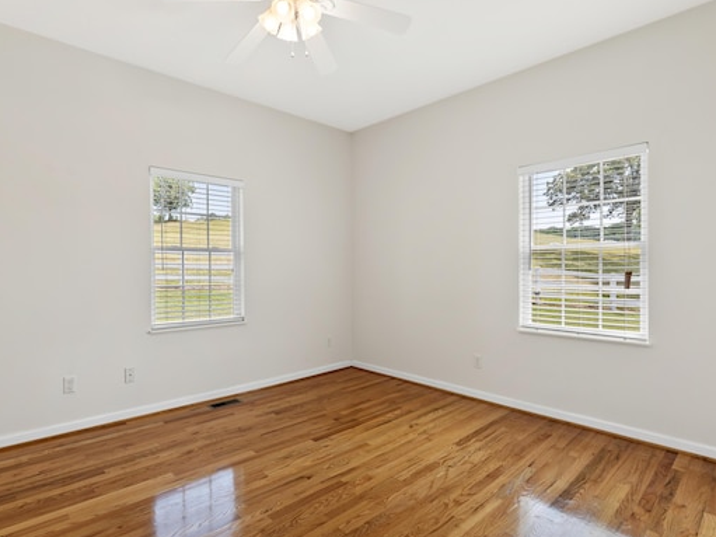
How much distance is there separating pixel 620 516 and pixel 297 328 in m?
3.24

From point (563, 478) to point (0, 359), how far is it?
380 cm

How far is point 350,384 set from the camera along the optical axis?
14.6ft

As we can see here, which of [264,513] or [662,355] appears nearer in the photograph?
[264,513]

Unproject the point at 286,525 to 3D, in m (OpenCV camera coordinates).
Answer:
(-0.36, 1.27, 2.01)

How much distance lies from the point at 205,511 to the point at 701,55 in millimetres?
4134

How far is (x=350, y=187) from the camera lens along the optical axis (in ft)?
17.3

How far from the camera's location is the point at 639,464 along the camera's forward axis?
2.78 meters

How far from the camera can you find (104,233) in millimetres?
3211

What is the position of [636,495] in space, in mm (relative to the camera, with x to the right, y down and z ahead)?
(1537, 1262, 2410)

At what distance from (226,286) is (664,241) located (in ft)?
11.8

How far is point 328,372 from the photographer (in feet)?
16.2

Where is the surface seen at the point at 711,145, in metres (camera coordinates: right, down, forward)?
(2.29, -0.80, 2.89)

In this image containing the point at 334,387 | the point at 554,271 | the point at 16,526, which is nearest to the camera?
the point at 16,526

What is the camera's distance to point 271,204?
4.40 meters

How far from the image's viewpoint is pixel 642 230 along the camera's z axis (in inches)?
124

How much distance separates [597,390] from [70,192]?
14.3 feet

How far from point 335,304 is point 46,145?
129 inches

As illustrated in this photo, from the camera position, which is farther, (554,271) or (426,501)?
(554,271)

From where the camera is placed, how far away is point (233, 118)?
4.06 meters

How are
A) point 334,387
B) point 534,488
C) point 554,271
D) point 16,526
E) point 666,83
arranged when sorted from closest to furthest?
point 16,526 → point 534,488 → point 666,83 → point 554,271 → point 334,387

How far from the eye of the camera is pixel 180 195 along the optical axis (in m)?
3.70
